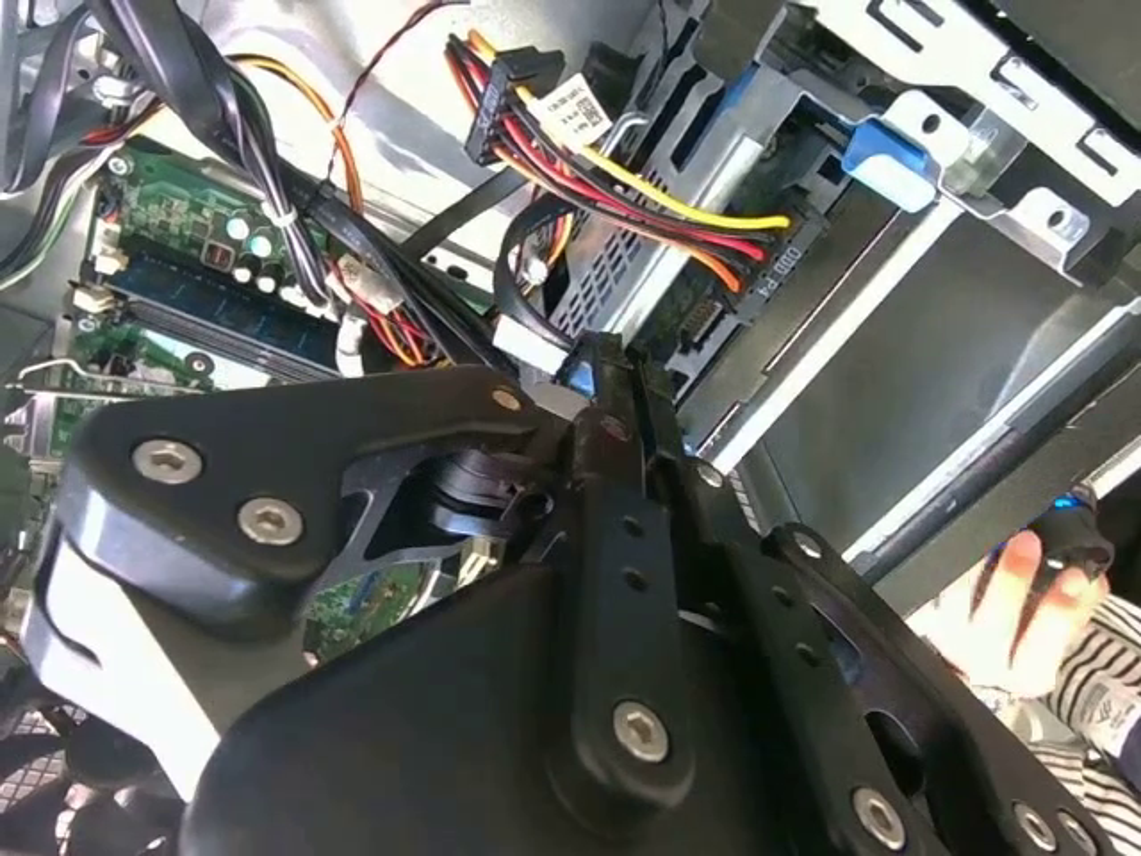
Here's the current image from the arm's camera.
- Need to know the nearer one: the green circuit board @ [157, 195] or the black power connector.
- the black power connector
